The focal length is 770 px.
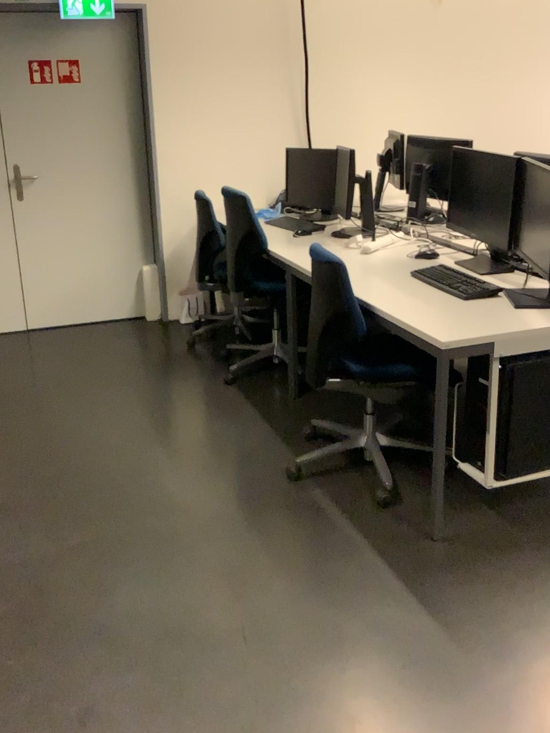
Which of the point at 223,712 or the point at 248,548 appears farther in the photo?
the point at 248,548

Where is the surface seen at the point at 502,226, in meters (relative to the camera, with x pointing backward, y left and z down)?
(-3.07, -0.91, -0.56)

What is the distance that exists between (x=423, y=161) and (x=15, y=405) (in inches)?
105

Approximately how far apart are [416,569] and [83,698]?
43.3 inches

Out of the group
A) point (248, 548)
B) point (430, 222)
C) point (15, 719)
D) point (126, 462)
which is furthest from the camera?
point (430, 222)

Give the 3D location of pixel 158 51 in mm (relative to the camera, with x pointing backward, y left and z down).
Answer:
(-4665, 724, -1966)

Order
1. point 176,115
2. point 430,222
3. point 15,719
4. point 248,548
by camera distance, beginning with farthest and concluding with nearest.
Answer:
1. point 176,115
2. point 430,222
3. point 248,548
4. point 15,719

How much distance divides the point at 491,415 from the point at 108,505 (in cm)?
146

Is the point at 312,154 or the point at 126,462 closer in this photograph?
the point at 126,462

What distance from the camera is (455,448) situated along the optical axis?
8.81ft

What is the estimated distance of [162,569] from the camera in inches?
101

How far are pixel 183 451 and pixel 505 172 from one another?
1.78m

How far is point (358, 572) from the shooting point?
2.53 metres

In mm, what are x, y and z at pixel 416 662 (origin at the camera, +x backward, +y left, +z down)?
(-2144, -385, 805)

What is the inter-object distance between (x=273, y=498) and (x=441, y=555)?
70 cm

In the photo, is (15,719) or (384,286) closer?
(15,719)

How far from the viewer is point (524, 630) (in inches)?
89.1

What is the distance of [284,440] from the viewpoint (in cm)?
350

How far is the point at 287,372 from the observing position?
13.6 feet

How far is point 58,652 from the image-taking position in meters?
2.20

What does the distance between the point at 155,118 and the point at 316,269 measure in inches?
95.8

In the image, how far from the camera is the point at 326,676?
2.10m

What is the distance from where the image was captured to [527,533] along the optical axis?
8.92 feet
